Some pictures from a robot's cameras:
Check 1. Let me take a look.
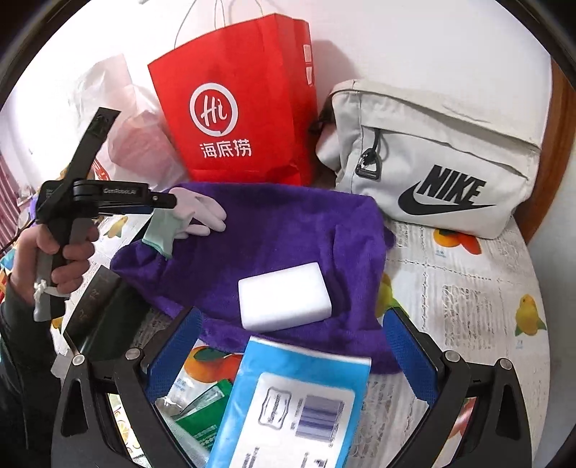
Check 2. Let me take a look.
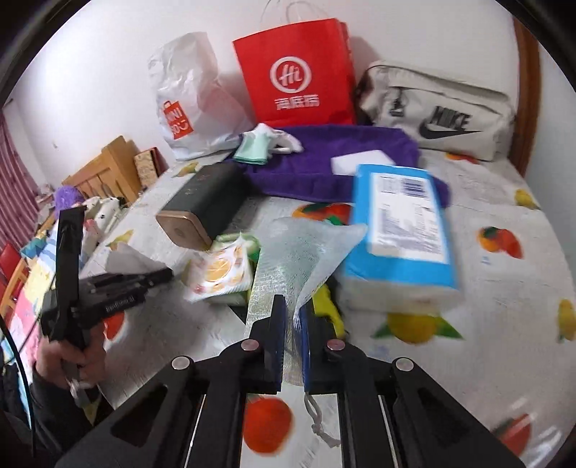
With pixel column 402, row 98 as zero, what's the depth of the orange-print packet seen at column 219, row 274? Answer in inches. -4.9 inches
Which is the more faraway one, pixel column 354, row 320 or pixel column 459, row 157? pixel column 459, row 157
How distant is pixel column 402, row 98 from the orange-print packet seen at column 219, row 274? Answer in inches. 17.2 inches
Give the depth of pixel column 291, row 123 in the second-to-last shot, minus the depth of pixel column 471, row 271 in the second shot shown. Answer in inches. 2.6 inches
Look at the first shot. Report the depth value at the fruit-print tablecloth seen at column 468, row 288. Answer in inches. 8.0 inches
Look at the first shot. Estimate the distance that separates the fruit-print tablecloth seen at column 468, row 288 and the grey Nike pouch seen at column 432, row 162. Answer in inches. 6.2 inches
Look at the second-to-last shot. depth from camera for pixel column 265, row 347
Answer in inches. 5.6 inches
